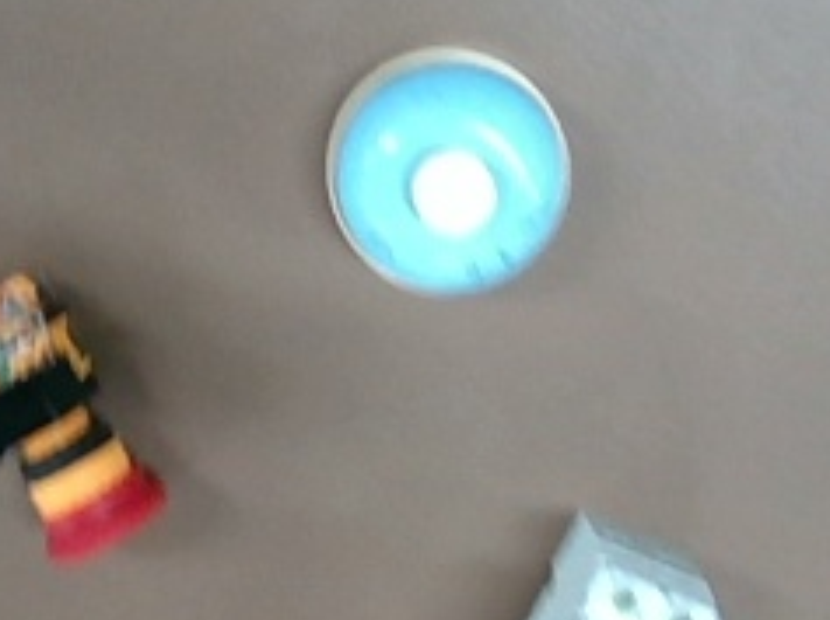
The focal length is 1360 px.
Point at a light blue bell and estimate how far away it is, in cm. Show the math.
Position in the image: (443, 173)
Opposite edges: (450, 50), (450, 292)
Apparent span = 292 - 50 = 242 px
Real span ≈ 6.2 cm
Distance = focal length × real span / apparent span = 1360 × 6.2 / 242 = 34.8 cm
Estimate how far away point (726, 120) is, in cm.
36.4
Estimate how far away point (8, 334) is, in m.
0.362
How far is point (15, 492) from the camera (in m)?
0.406
